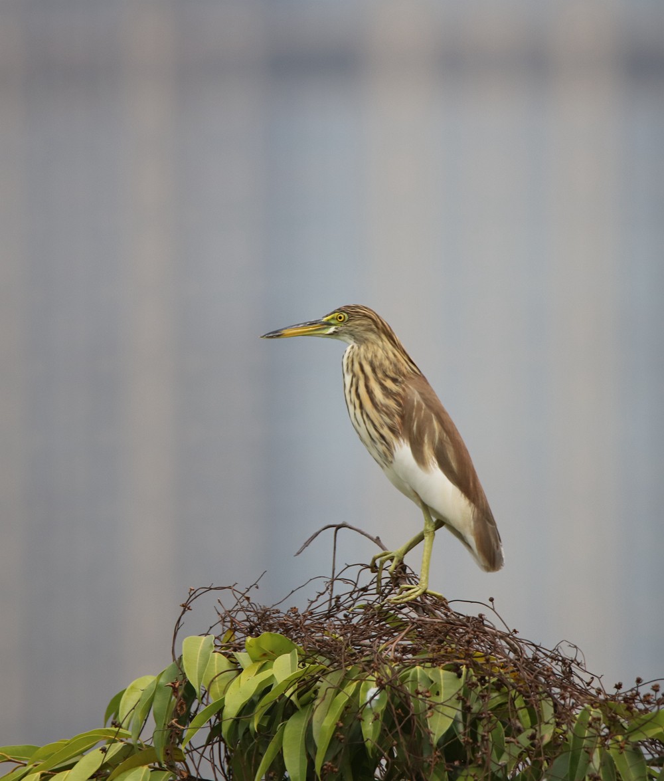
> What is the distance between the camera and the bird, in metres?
~1.28 m
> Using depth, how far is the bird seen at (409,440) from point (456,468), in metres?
~0.05 m
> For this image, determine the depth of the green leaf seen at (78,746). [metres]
~1.10 m
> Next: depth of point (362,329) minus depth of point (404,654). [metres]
~0.25 m
